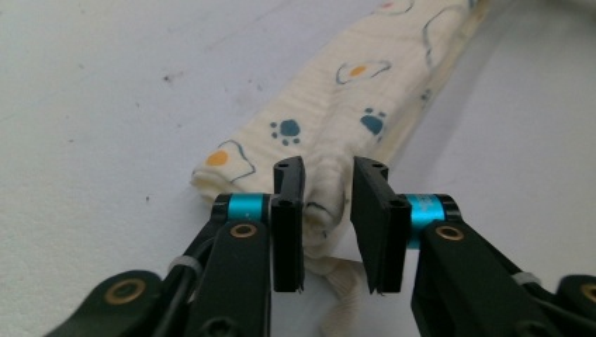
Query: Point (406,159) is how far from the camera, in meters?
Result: Approximately 0.167 m.
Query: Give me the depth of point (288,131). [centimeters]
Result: Approximately 13.8 cm.
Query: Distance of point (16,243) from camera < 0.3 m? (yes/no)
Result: Yes.
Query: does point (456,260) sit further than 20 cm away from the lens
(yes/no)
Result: No.
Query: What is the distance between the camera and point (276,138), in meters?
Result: Approximately 0.135 m.
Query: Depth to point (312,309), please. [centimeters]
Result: Approximately 11.9 cm.
